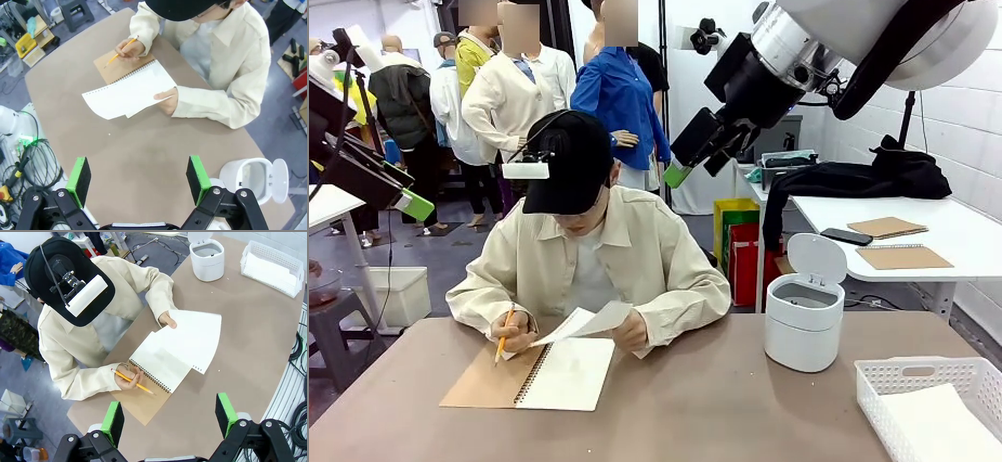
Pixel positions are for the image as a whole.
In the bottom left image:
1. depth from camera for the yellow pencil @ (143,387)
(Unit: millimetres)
541
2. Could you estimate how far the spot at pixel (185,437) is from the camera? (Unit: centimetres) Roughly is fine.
48
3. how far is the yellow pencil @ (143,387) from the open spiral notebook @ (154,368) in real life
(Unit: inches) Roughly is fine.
3
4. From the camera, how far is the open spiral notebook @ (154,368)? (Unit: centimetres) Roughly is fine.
59
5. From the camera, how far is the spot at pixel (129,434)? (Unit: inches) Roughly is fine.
21
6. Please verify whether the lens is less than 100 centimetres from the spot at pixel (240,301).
yes
